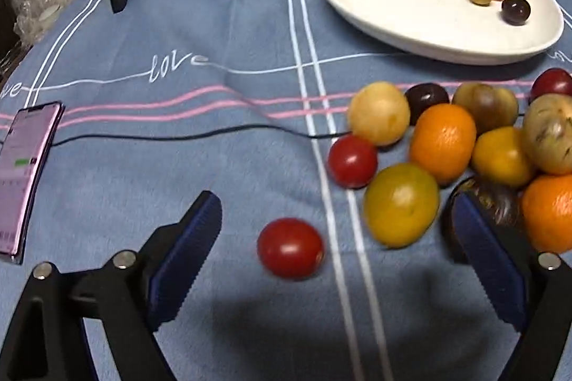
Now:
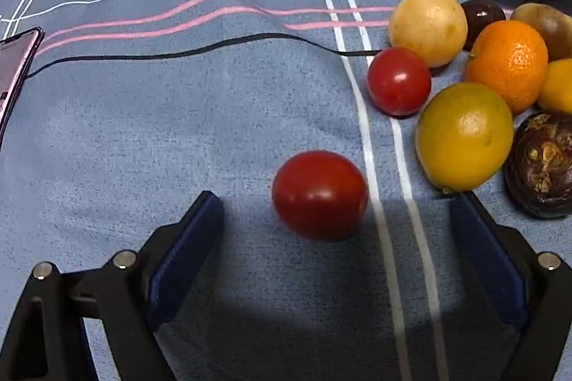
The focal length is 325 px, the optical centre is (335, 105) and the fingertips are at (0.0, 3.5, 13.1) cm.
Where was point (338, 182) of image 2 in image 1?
[301, 240]
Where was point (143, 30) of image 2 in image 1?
[153, 114]
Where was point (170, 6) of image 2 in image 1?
[175, 95]
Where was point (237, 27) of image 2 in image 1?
[229, 118]
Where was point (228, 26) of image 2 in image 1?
[222, 117]
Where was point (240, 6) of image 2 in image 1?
[231, 99]
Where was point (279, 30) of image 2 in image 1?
[262, 120]
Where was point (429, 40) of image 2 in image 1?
[376, 128]
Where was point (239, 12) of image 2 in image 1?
[230, 105]
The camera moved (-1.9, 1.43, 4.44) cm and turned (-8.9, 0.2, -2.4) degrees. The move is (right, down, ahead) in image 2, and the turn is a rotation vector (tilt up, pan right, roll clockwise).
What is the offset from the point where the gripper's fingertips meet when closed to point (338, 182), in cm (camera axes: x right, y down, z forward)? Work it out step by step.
In image 1: (301, 240)
Lens distortion: too large to triangulate
Estimated depth ≈ 10.0 cm
Right of the camera = (x - centre x) × depth / focal length = (338 - 335) × 10.0 / 325 = 0.1 cm
Down from the camera = (y - centre y) × depth / focal length = (182 - 105) × 10.0 / 325 = 2.4 cm
From the fingertips = (right, down, depth) - fingertips = (0.1, 2.4, 10.0) - (0.0, 3.5, 13.1) = (0.1, -1.1, -3.1) cm
Would closing now pinch that exact spot? no
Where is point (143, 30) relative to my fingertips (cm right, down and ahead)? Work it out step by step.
In image 1: (153, 114)
Lens distortion: too large to triangulate
Estimated depth ≈ 17.1 cm
Right of the camera ≈ -11.8 cm
Down from the camera ≈ -4.6 cm
From the fingertips = (right, down, depth) - fingertips = (-11.8, -4.6, 17.1) - (0.0, 3.5, 13.1) = (-11.8, -8.1, 4.0) cm
Would closing now pinch that exact spot? no
